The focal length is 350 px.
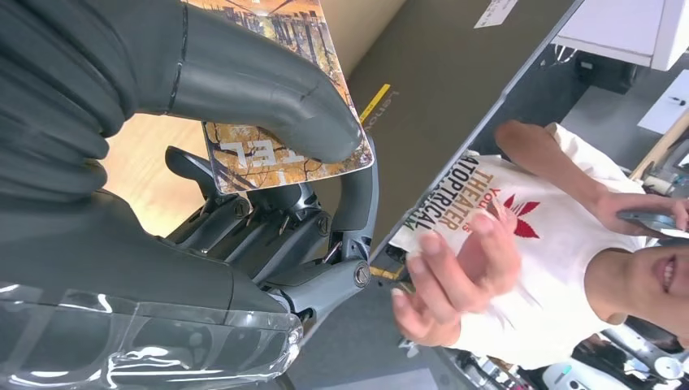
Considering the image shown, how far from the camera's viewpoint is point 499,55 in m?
0.261

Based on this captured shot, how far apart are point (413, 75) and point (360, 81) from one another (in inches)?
3.41

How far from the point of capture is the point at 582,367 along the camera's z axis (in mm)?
1429

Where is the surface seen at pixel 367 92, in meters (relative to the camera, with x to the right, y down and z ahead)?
(0.026, -0.117, 0.381)

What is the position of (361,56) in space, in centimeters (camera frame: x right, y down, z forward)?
(2.1, -17.5, 42.7)

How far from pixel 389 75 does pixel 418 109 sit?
3.05 inches

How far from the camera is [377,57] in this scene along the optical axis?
0.399m

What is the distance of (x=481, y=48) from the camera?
278 millimetres

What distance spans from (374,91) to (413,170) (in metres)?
0.124

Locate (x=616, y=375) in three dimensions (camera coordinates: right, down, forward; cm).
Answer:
(107.4, 69.4, 136.5)

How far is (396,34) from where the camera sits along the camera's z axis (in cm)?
39.1

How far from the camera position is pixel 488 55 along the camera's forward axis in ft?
0.881

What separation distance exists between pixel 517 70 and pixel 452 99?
0.053m

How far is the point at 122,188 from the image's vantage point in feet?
1.186

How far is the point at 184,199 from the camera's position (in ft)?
1.305

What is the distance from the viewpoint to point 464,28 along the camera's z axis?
0.997 ft
